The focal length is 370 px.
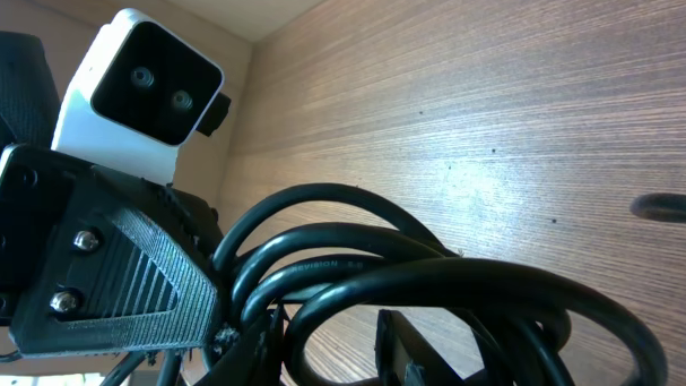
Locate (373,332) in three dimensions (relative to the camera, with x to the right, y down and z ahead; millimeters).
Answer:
(33, 150, 396)

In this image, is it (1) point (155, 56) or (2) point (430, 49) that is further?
(2) point (430, 49)

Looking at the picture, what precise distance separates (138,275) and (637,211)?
0.936ft

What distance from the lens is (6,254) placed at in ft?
0.382

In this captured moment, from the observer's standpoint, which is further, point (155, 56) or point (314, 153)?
point (314, 153)

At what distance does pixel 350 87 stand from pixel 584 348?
40.4 centimetres

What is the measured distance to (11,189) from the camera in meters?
0.114

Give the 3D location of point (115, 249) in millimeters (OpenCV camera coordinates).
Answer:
(-72, 18, 114)

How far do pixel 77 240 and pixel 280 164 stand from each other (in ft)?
1.742

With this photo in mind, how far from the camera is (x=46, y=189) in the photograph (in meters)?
0.120

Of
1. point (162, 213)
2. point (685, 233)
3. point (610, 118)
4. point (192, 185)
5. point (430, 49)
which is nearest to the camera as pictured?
point (162, 213)

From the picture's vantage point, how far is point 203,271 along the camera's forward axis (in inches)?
4.03

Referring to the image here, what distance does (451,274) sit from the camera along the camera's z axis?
79mm

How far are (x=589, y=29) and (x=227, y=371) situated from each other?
0.346 metres

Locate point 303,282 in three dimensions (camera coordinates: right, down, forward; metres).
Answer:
(-0.010, 0.022, 0.088)

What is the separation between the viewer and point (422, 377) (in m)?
0.062

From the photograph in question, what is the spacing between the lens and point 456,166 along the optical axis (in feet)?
1.168

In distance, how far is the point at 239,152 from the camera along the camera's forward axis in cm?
81.0

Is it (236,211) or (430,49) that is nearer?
(430,49)

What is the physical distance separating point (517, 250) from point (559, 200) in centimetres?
5.0

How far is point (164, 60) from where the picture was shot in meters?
0.147

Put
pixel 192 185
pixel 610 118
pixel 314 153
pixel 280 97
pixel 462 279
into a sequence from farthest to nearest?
pixel 192 185 → pixel 280 97 → pixel 314 153 → pixel 610 118 → pixel 462 279

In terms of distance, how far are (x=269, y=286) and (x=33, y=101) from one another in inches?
6.62
